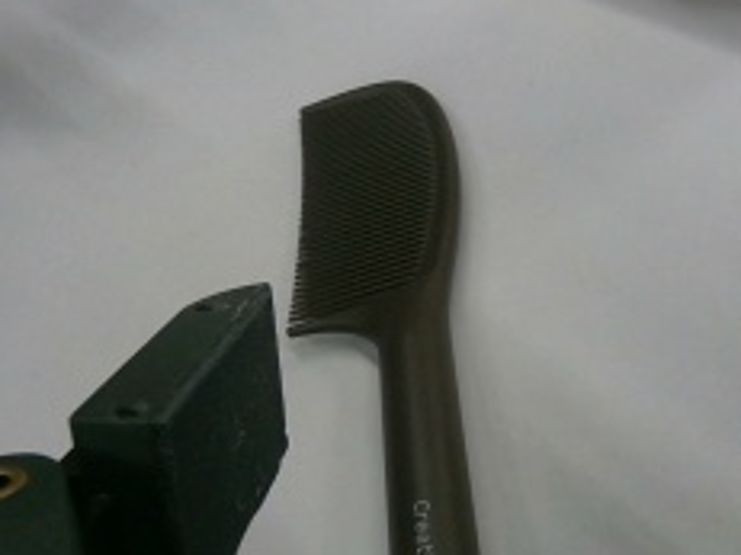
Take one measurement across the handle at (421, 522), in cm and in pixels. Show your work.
Actual size: about 1.7 cm
Edges: (389, 524), (472, 520)
Size in pixels = sqrt((472 - 389)^2 + (524 - 520)^2) = 83 px
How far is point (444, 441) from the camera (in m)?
0.153
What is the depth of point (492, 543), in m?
0.154
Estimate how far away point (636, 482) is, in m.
0.155
